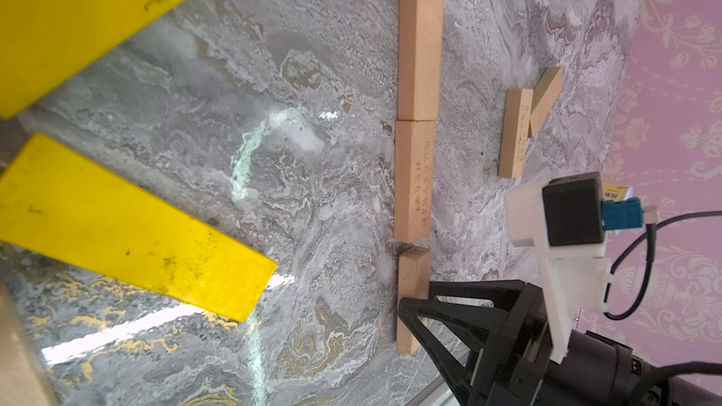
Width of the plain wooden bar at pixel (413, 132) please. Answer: About 2.7 cm
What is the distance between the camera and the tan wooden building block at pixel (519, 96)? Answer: About 29.7 cm
